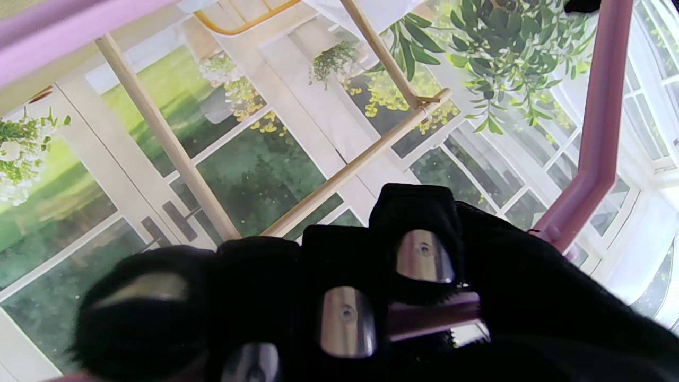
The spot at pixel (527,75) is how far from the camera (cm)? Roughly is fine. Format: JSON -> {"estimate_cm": 62}
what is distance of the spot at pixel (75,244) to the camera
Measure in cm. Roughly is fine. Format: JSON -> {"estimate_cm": 47}
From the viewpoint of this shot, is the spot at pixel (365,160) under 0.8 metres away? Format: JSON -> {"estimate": true}
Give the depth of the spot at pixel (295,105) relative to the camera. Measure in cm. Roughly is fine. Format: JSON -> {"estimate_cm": 52}
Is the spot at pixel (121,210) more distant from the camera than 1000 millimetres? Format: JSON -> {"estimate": false}
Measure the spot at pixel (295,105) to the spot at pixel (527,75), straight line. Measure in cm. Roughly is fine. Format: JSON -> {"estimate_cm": 51}
